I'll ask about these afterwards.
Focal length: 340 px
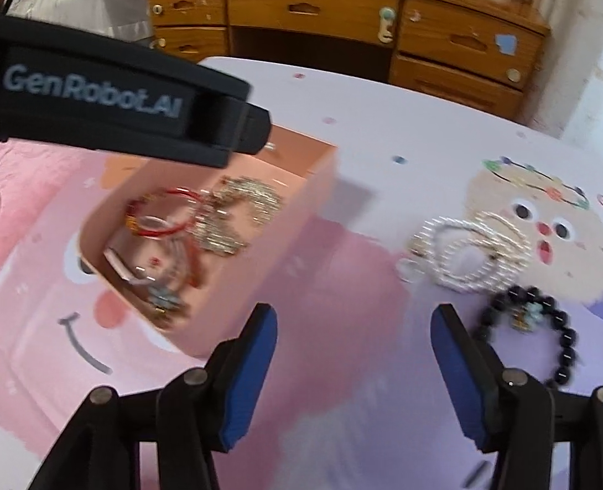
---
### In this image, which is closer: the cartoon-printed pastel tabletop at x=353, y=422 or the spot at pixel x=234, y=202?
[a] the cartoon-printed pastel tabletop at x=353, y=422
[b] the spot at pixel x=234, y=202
[a] the cartoon-printed pastel tabletop at x=353, y=422

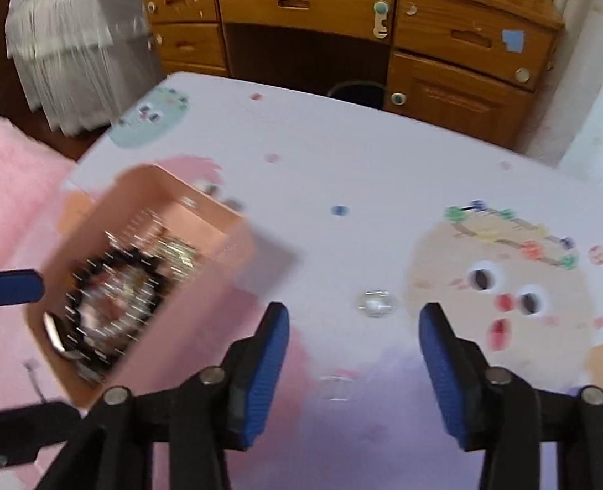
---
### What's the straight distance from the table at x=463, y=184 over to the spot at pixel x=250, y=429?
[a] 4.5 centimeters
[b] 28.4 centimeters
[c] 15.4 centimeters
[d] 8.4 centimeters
[b] 28.4 centimeters

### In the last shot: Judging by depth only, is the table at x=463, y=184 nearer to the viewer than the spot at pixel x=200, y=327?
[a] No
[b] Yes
[a] No

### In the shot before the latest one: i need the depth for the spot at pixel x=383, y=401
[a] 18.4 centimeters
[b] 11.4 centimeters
[a] 18.4 centimeters

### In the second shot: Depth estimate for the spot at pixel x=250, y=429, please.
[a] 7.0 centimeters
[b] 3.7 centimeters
[a] 7.0 centimeters

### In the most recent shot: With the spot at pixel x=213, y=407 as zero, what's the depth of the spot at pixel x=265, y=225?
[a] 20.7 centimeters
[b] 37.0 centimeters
[a] 20.7 centimeters

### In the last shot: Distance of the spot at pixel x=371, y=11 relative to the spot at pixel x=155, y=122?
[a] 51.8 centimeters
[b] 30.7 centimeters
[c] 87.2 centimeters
[a] 51.8 centimeters

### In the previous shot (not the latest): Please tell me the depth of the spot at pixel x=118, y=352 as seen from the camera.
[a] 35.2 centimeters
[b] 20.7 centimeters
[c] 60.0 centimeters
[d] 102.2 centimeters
[b] 20.7 centimeters

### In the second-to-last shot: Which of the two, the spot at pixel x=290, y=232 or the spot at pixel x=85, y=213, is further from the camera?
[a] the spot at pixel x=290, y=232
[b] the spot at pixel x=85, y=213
[b] the spot at pixel x=85, y=213

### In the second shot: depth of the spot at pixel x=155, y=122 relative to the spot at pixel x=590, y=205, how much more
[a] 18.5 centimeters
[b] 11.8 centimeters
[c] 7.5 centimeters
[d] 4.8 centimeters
[b] 11.8 centimeters

